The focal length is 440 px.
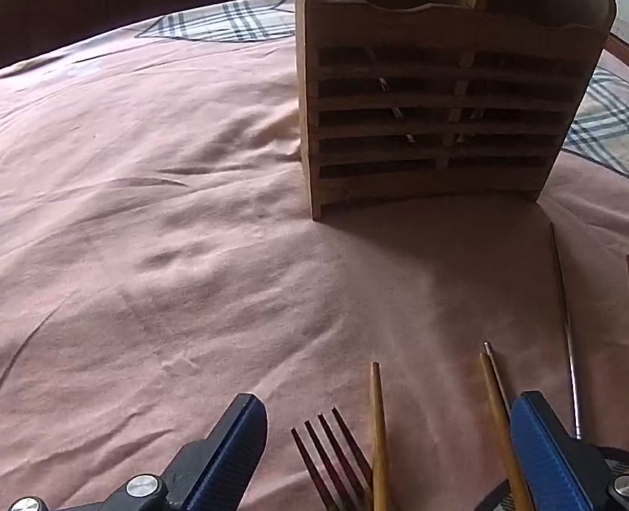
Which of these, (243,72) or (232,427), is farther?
(243,72)

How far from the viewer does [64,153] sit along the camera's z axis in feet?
0.93

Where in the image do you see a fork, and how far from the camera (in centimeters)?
(338,473), 14.9 centimeters

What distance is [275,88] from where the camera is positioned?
32.2 cm

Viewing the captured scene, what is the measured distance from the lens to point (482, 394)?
16.7 cm

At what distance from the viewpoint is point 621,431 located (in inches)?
5.81

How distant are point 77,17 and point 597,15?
1295 mm

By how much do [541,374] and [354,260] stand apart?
0.10 meters

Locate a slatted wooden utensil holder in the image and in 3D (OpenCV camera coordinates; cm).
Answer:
(442, 94), at (5.7, -7.5, 18.8)

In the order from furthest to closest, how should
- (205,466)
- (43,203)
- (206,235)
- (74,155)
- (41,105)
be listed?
(41,105), (74,155), (43,203), (206,235), (205,466)

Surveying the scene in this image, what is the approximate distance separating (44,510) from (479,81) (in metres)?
0.22

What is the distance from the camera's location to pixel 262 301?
0.655ft

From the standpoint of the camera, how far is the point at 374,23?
0.519 feet

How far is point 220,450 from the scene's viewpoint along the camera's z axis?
0.302 ft

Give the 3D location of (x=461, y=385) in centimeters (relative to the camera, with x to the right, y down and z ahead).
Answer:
(6.0, 5.4, 17.0)

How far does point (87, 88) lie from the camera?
34.9 centimetres

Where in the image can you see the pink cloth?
(118, 243)

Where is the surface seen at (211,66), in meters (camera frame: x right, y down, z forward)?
(-0.093, -0.164, 0.355)

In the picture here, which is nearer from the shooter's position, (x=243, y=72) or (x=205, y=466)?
(x=205, y=466)

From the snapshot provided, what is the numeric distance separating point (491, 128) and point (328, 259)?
0.11 meters
